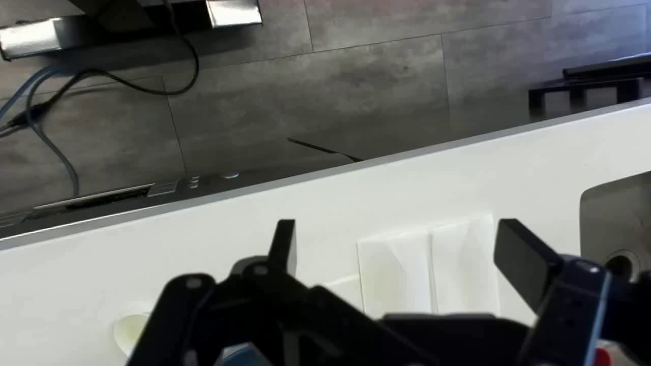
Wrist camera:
### If I'm looking through this camera, how far away is the point at (222, 245) in centimeters? Round it.
35 cm

### If I'm looking through this camera, how far away is the point at (372, 220) in centimeters? Round it.
38 cm

### If I'm looking through this camera, how far away is the point at (223, 119) in centimeters? Round it.
115 cm

### If I'm looking through this camera, how far away is the point at (490, 138) in centimeters? Round it.
40 cm

